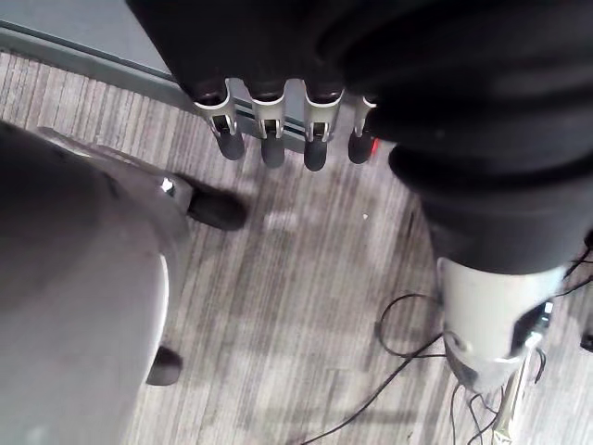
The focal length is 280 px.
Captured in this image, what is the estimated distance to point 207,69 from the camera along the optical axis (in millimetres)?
84

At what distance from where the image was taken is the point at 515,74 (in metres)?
0.046

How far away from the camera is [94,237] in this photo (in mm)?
150

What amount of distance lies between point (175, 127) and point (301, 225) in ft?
0.986

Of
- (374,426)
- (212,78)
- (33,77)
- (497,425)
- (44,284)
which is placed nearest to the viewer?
(212,78)

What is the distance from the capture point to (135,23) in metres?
0.349

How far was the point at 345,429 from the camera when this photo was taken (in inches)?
25.92

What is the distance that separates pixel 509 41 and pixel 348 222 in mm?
575

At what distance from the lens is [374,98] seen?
66mm

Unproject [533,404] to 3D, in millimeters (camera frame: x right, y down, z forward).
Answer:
(661, 506, 821)

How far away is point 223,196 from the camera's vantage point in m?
0.550

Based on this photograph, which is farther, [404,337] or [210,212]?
[404,337]

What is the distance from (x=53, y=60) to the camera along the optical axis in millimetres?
423

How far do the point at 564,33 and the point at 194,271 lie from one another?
0.578 m

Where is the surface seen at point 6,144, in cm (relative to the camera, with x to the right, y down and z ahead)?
(-13.2, -3.8, 12.2)

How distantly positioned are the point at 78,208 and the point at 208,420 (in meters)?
0.595

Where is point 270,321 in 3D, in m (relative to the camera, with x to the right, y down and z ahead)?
(-0.075, 0.189, 0.591)

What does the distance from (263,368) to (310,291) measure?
0.619 ft

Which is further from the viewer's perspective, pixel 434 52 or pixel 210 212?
pixel 210 212

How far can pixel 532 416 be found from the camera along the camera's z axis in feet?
2.702

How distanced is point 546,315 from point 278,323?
0.547 meters

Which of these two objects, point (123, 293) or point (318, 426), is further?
point (318, 426)

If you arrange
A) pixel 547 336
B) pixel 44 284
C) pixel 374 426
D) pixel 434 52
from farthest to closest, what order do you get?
pixel 547 336 > pixel 374 426 > pixel 44 284 > pixel 434 52
